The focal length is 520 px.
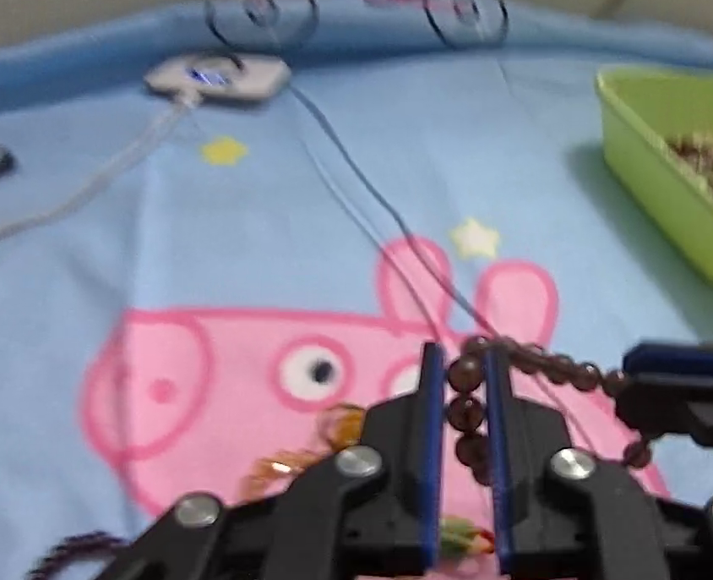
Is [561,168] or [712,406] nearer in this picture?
[712,406]

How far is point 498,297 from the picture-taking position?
233mm

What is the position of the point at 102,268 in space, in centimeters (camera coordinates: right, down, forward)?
(-12.6, -0.8, 23.6)

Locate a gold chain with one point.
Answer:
[285, 464]

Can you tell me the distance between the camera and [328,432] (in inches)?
7.57

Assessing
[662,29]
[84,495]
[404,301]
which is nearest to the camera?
[84,495]

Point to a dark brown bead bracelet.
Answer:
(467, 409)

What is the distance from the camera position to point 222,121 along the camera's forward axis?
31.5 cm

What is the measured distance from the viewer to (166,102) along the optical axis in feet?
1.05

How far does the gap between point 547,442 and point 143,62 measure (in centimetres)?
37.0

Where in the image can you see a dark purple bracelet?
(66, 553)

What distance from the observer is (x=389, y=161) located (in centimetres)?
29.4

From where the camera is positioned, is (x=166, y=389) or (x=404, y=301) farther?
(x=404, y=301)

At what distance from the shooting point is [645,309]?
0.23 m

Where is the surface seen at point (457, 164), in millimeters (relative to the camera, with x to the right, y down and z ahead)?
(58, -73, 294)

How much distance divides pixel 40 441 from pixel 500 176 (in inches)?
10.79

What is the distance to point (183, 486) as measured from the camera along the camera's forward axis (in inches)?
6.92

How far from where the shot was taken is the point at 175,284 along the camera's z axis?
233mm

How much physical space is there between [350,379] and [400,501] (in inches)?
5.12

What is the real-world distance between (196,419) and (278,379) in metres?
0.04

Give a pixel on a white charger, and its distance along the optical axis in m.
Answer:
(218, 79), 0.329 m

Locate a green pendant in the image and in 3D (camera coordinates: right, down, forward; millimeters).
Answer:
(463,540), at (32, 85, 159)
